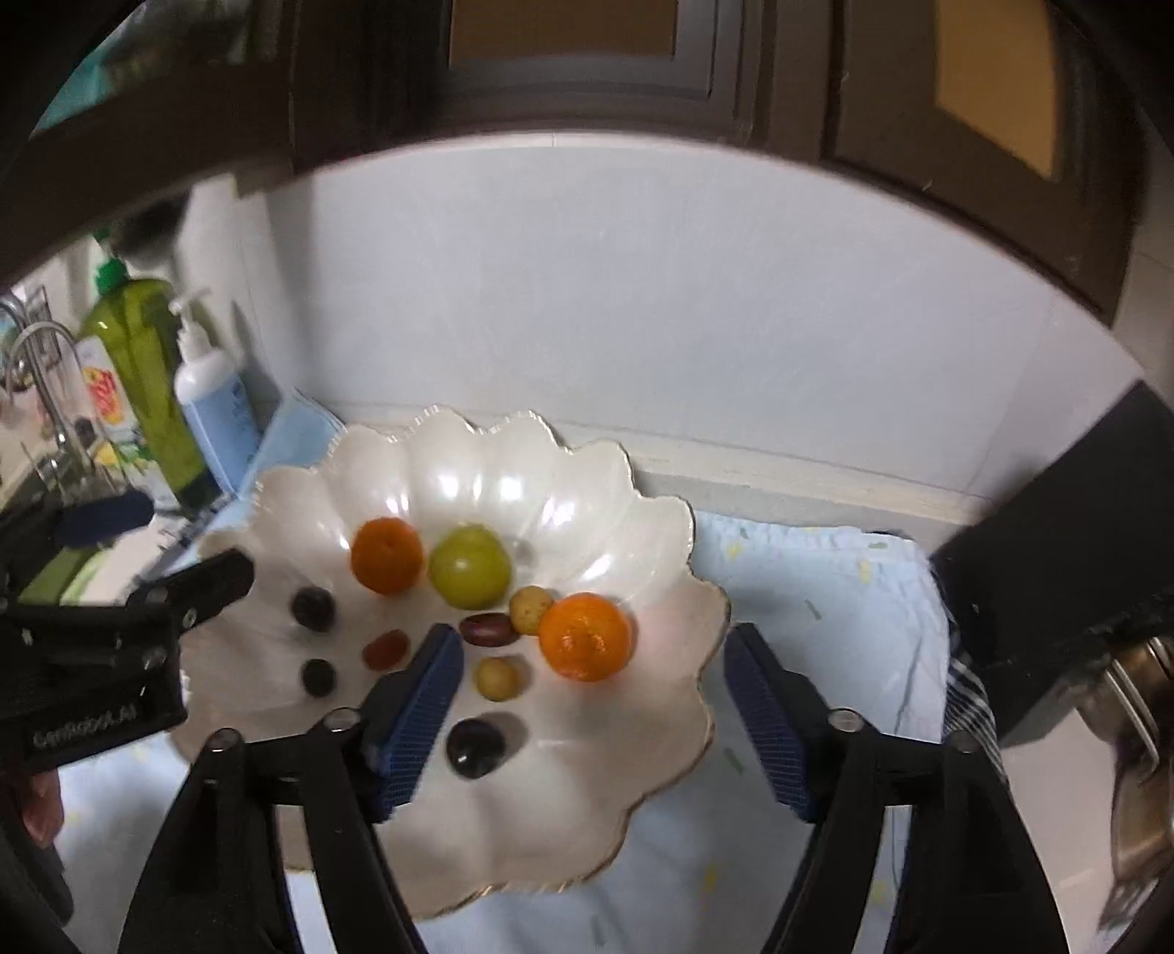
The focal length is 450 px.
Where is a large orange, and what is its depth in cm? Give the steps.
Position in the image: (585, 634)
Opposite edges: (544, 658), (624, 618)
Size in the image = sqrt((624 - 544)^2 + (658 - 618)^2) = 89 px
True size ≈ 4.4 cm
Distance = focal length * true size / size in the image = 450 * 4.4 / 89 = 22.2 cm
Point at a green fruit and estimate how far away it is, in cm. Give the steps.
Position in the image: (470, 571)
Opposite edges: (446, 537), (497, 603)
Size in the image = sqrt((497 - 446)^2 + (603 - 537)^2) = 83 px
True size ≈ 4.5 cm
Distance = focal length * true size / size in the image = 450 * 4.5 / 83 = 24.4 cm
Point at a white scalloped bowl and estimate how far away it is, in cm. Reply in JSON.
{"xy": [544, 823], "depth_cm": 14.6}
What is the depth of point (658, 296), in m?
0.24
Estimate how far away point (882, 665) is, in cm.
22.6
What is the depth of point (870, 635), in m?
0.24
